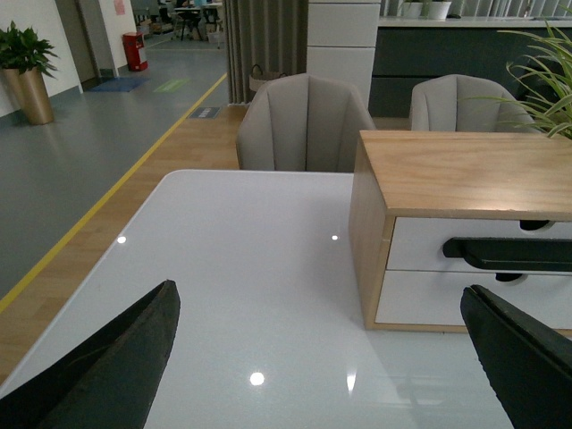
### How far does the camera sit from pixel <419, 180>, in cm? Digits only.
45.9

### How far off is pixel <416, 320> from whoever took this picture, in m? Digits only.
0.500

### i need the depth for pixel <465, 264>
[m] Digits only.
0.440

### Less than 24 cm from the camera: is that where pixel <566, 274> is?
No.

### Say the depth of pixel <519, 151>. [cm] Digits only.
55.1

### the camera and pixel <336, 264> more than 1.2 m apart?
No.

